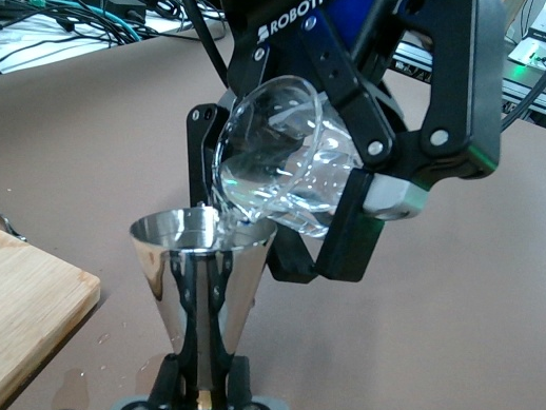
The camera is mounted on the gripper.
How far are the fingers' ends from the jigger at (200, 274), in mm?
65
